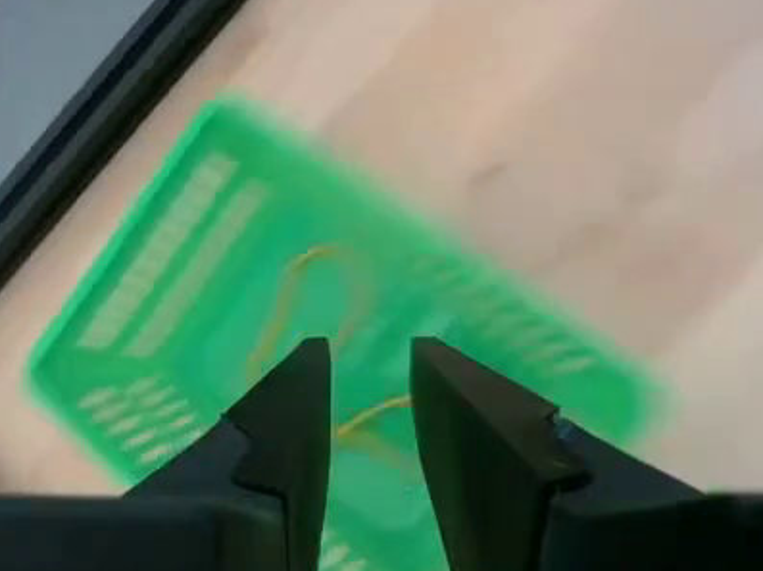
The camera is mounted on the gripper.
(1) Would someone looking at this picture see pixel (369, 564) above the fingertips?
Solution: No.
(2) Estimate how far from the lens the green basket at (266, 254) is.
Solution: I'd say 24.0 cm.
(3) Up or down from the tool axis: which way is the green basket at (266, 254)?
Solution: It's down in the gripper's frame.
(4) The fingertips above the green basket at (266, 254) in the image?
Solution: No.
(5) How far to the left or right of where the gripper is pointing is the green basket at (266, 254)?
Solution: Just about 2.9 cm to the left.
